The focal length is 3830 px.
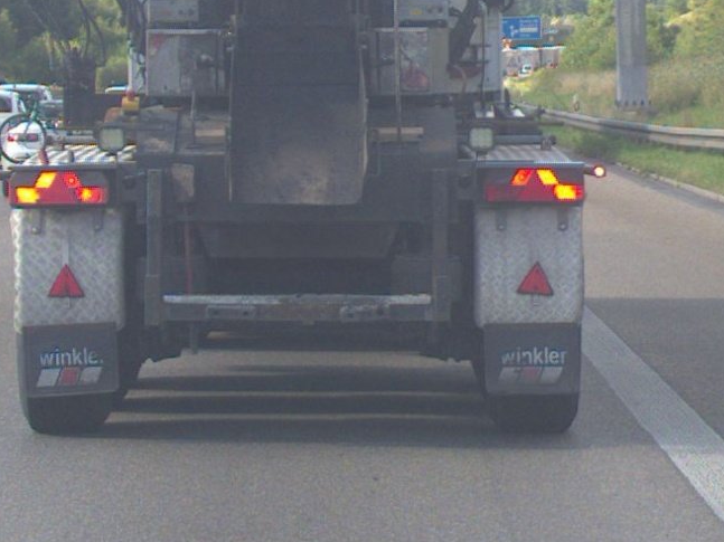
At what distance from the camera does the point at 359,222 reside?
16.0m

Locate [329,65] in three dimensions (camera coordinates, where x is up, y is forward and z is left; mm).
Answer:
(884, 16513, 141)

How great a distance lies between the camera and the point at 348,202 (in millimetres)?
15967

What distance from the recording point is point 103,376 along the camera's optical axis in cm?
1602

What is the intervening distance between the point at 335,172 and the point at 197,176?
0.57 meters

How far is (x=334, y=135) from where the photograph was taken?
1611 cm

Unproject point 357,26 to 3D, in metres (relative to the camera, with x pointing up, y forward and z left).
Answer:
(1.05, 16.53, 0.02)

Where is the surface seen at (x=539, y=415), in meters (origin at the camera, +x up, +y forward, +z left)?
(-0.61, 16.29, -0.75)

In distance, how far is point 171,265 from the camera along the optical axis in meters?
16.1

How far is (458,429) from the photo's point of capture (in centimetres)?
1712

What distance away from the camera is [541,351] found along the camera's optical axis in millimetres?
15984

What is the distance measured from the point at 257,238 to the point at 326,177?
0.41 meters

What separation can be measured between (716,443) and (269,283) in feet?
11.1

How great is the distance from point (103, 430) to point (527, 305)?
190cm

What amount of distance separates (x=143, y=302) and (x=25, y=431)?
126 cm

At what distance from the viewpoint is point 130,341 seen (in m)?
16.0

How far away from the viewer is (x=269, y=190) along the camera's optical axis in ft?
52.5
